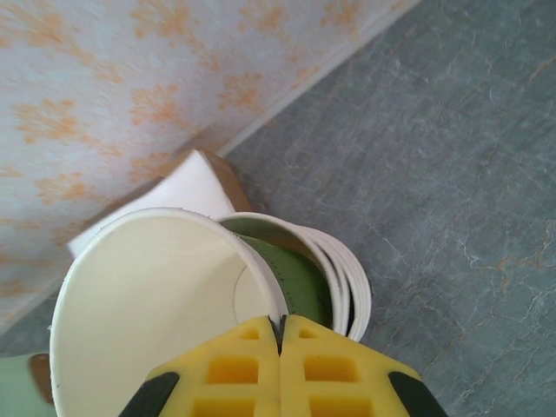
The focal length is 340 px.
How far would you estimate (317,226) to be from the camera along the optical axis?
350 millimetres

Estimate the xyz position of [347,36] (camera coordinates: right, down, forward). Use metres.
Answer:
(0.077, -0.195, 0.391)

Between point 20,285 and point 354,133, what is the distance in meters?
0.499

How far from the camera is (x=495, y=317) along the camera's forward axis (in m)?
0.273

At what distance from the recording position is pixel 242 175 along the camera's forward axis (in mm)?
400

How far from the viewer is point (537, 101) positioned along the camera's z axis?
0.296m

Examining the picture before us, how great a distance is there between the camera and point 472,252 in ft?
0.950

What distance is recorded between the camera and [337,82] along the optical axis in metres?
0.378

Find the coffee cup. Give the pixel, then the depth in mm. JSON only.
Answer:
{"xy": [148, 304], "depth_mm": 140}

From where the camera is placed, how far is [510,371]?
0.859ft

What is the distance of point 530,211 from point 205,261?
0.274 m

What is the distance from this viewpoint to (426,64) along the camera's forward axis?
342 millimetres

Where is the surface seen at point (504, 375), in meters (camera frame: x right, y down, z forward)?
(0.174, 0.133, 0.263)

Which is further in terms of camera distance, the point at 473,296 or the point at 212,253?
the point at 473,296

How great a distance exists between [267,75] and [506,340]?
341 millimetres

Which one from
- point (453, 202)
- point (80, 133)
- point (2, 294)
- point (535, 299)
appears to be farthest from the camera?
point (2, 294)

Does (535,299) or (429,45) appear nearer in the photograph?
(535,299)

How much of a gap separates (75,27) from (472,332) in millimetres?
395
